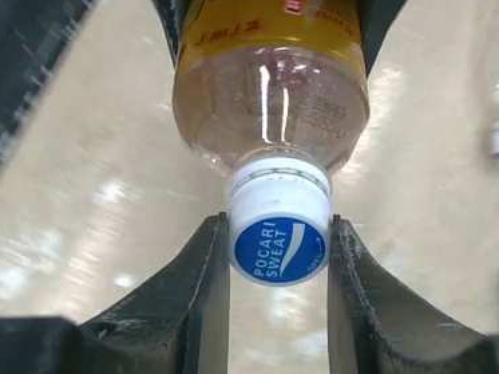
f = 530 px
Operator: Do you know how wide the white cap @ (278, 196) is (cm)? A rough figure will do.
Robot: It's about 3 cm across.
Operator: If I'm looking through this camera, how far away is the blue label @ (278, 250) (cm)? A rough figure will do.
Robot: 14 cm from the camera.
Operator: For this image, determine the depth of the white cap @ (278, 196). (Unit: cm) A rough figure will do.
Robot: Its depth is about 14 cm.
